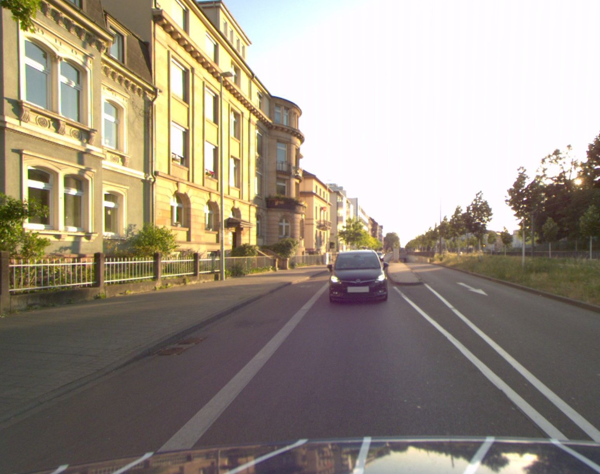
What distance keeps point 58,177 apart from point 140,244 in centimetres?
500

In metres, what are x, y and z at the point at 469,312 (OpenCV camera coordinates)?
(4.44, 1.97, 8.73)

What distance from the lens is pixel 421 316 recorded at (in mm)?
8569

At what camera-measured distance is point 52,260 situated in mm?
11997

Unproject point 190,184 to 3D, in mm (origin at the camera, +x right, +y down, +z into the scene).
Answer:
(-6079, -3040, 23311)

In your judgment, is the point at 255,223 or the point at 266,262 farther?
the point at 255,223

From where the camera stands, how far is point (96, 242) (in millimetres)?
15171

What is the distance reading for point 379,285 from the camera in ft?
35.9

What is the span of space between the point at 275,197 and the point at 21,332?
92.2ft

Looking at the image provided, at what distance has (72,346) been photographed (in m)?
7.14

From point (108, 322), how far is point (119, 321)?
0.20 metres

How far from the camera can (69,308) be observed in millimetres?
10886

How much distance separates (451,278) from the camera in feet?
61.1

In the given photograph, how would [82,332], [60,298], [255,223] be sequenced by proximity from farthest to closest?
[255,223] → [60,298] → [82,332]

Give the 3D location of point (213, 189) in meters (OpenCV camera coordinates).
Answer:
(-5.45, -3.16, 26.34)

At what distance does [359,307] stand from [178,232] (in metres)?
14.7

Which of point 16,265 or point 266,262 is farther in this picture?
point 266,262

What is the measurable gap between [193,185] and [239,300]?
12877mm

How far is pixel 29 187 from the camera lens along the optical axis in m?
13.1

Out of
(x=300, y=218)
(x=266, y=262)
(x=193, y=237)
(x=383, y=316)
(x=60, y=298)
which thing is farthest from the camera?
(x=300, y=218)

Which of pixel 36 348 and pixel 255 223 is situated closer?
pixel 36 348

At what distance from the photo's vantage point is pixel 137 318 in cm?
959

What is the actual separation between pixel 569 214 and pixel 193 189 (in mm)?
76789
